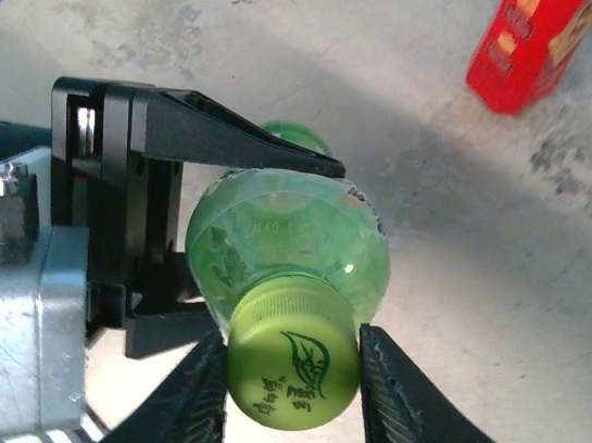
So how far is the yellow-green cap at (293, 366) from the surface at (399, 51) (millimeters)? 374 millimeters
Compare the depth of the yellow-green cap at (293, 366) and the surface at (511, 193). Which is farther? the surface at (511, 193)
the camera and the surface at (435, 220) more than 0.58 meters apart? no
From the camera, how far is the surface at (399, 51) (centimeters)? 39.7 centimeters
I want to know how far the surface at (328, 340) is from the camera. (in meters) 0.089 meters
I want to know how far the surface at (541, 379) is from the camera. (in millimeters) 303 millimeters
